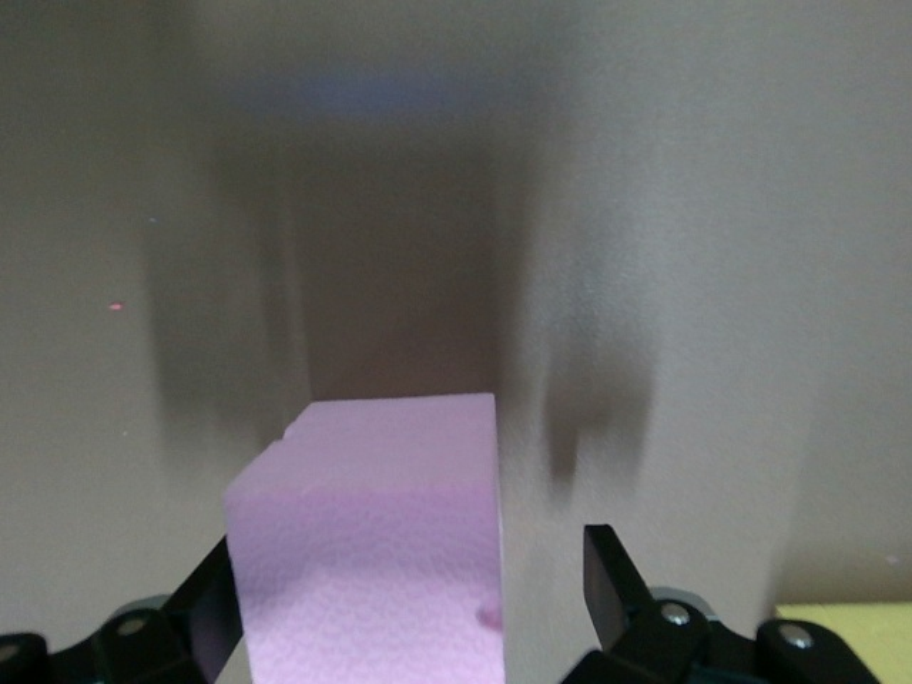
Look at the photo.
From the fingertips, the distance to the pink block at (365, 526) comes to 60 millimetres.
